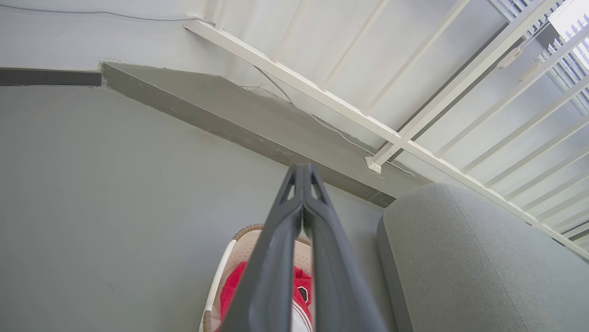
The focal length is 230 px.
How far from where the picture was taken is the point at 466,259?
0.462m

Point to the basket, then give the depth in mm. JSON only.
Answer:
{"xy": [239, 239], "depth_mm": 398}

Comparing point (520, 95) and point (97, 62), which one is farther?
point (520, 95)

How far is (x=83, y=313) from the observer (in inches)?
12.74

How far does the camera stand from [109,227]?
418 mm

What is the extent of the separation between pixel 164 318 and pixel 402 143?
909 millimetres

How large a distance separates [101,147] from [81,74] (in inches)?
9.33

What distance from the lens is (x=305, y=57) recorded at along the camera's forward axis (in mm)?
810

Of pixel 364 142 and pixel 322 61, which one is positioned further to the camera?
pixel 364 142

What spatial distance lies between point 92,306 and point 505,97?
1.273 m

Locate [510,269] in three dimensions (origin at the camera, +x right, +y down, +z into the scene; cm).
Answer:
(43.5, 22.2, 42.5)

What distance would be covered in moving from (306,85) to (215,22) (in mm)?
333

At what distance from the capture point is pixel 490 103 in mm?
891

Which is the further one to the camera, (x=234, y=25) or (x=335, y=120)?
(x=335, y=120)

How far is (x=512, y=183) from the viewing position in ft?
3.504

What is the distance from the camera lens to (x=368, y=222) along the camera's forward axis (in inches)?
32.69

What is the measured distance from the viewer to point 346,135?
1.080m

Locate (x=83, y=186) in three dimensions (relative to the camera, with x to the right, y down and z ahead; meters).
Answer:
(-0.428, 0.057, 0.440)
